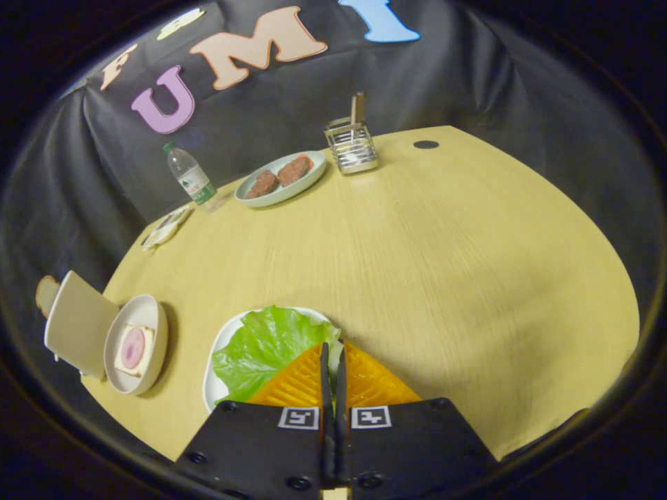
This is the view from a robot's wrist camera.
<question>Do you think point (394, 417) or point (289, 189) is closer to the camera?</question>
<answer>Point (394, 417) sits closer.</answer>
<question>Which is closer to the camera if you compare point (492, 232) and point (382, 171)?</question>
<answer>Point (492, 232) is nearer.</answer>
<question>From the camera, how far is point (497, 262)?</question>
<answer>Estimated at 0.187 metres.</answer>
<question>How far does point (258, 173) lie from the point of view of this shot?</question>
<answer>I'd estimate 0.540 metres.</answer>
<question>Point (374, 103) is how far from the camera?</question>
<answer>It's 0.537 metres away.</answer>
<question>Any idea how far point (258, 173) is from point (382, 171)?</question>
<answer>Close to 0.329 metres.</answer>
<question>Measure point (492, 232) to point (374, 103), straight line.</question>
<answer>Straight line: 0.581 metres.</answer>
